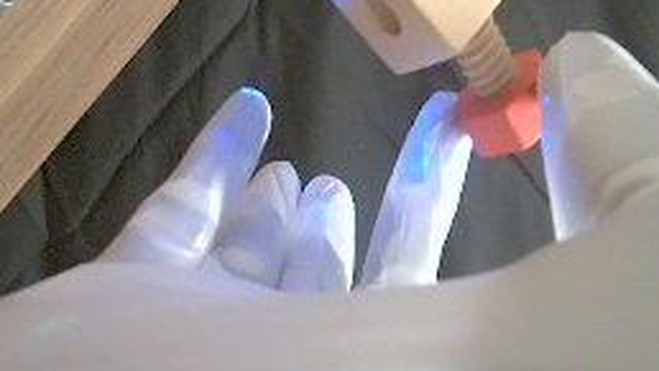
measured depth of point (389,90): 0.60 metres
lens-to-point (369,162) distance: 0.61 metres
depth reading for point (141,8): 0.50 metres
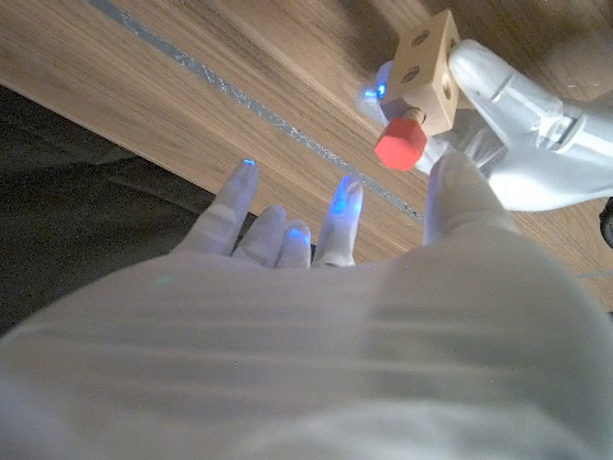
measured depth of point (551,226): 0.45 metres
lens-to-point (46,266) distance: 0.41 metres
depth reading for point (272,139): 0.42 metres
